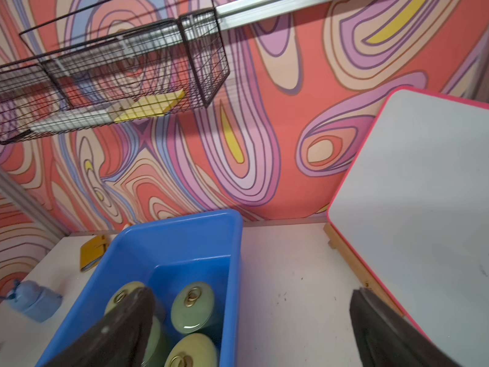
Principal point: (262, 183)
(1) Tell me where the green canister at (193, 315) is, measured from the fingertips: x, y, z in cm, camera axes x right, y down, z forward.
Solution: (-10.8, 16.0, 25.6)
